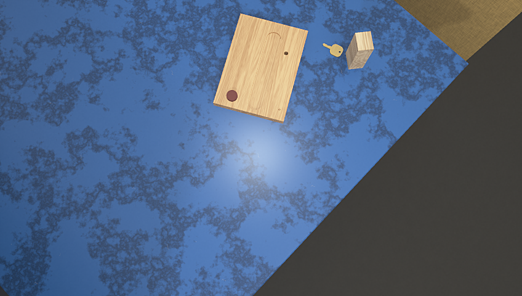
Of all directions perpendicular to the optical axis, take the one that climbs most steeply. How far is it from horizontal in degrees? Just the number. 12
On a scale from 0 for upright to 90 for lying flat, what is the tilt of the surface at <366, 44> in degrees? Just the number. 90
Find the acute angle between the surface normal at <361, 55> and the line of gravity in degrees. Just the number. 90
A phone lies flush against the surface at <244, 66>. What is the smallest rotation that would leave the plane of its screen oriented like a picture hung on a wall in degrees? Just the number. 90
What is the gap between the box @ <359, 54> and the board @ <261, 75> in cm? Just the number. 8.5
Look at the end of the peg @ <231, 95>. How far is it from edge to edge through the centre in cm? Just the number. 2.2
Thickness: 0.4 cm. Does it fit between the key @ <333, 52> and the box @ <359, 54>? Yes.
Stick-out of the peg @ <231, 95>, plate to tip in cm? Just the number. 0.7
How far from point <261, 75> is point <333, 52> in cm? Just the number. 15.6
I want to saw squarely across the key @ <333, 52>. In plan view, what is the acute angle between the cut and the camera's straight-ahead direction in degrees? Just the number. 27
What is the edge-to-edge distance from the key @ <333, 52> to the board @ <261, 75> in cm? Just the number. 3.6
